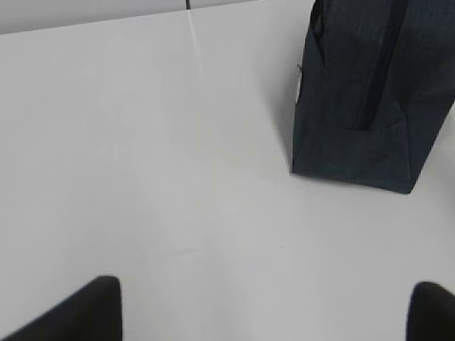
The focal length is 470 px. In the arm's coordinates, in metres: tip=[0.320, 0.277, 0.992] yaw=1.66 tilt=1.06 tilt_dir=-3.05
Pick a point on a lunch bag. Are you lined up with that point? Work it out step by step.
Lunch bag: at (380, 69)
Spot straight below the gripper: below the image
Offset right in the image: about 0.090 m
Offset up in the image: about 0.240 m
Image right, in the arm's axes = (cos(yaw), sin(yaw)) = (cos(1.66), sin(1.66)) = (-0.089, 0.996)
Image up, in the arm's axes = (-sin(yaw), cos(yaw)) = (-0.996, -0.089)
Move = offset right * image right + offset up * image up = 0.090 * (-0.089, 0.996) + 0.240 * (-0.996, -0.089) = (-0.247, 0.068) m
New position = tip + move = (0.320, 0.277) + (-0.247, 0.068) = (0.073, 0.345) m
Distance to move = sqrt((-0.247)^2 + 0.068^2) = 0.256 m
Lined up (within 0.02 m)? 0.256 >= 0.02, so no
